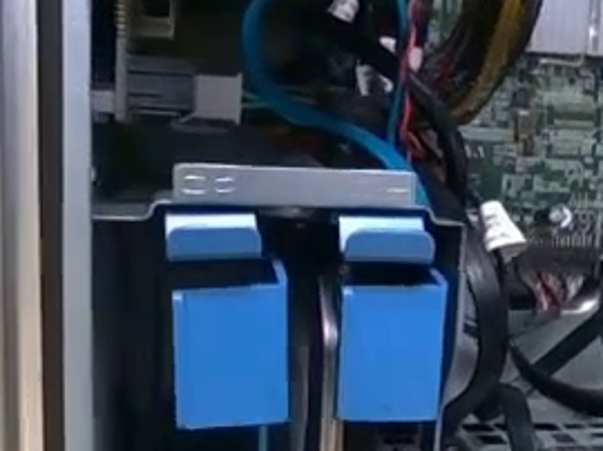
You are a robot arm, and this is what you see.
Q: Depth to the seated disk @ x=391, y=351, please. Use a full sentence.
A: In this image, the depth of the seated disk @ x=391, y=351 is roughly 16.5 cm.
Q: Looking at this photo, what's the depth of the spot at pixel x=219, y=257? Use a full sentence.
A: The distance between the camera and the spot at pixel x=219, y=257 comes out to 15.5 cm.
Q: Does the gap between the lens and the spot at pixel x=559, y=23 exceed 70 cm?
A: no
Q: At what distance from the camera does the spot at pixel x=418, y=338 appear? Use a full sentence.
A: The spot at pixel x=418, y=338 has a depth from the camera of 16.5 cm.
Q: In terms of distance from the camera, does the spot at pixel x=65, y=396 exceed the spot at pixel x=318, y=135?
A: no
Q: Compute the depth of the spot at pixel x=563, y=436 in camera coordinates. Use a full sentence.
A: The range from the camera to the spot at pixel x=563, y=436 is 30.6 cm.
